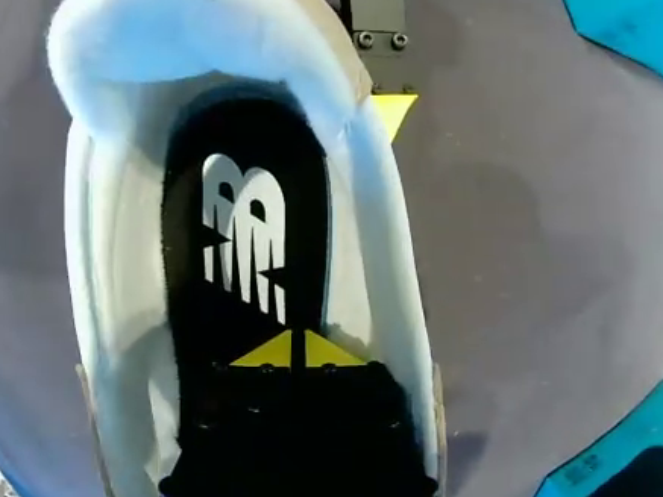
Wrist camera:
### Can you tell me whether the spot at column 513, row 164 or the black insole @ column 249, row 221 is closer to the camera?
Should be the black insole @ column 249, row 221.

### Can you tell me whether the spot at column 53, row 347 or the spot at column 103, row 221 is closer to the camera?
Should be the spot at column 103, row 221.

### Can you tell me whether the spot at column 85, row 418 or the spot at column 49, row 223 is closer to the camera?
Should be the spot at column 49, row 223.

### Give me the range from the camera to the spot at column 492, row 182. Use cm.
15.4 cm.

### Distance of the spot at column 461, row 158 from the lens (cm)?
14.9 cm or so.

